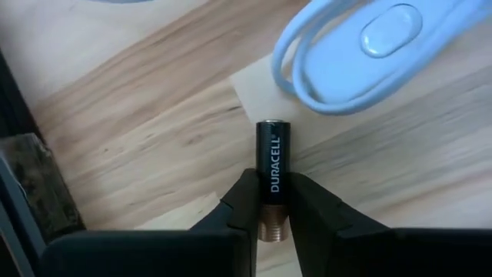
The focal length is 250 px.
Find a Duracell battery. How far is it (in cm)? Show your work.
Location: (272, 129)
Edges: (273, 120), (273, 241)
Size in the image = 241 - 120 = 121 px
Actual size ≈ 4.4 cm
Depth = focal length × actual size / size in the image = 250 × 4.4 / 121 = 9.1 cm
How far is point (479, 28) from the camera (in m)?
0.080
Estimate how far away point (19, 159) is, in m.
0.112
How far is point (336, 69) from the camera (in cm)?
7.5
